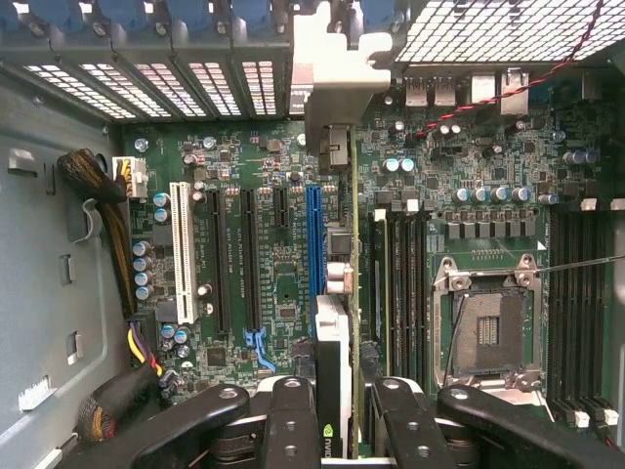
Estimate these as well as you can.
Along the viewing direction, how far away is the spot at pixel (515, 222), in inches? Round it.
Answer:
Around 10 inches
What's the z-distance of the green circuit board located at (278, 283) from the camera, in inches? Round it.
Answer:
Around 10 inches
Depth difference? the spot at pixel (278, 351) vs. the spot at pixel (159, 47). Use inches. Round it.
Answer:
Around 5 inches
How much deeper does the spot at pixel (138, 301) sit in the image than the spot at pixel (86, 212), in inches? Round it.
Answer:
Around 2 inches
How far is the spot at pixel (312, 44) from where the picture was taken, in inches? Round it.
Answer:
Around 5 inches
Estimate the distance from the camera to the spot at pixel (473, 154). Use inches. Round it.
Answer:
Around 10 inches
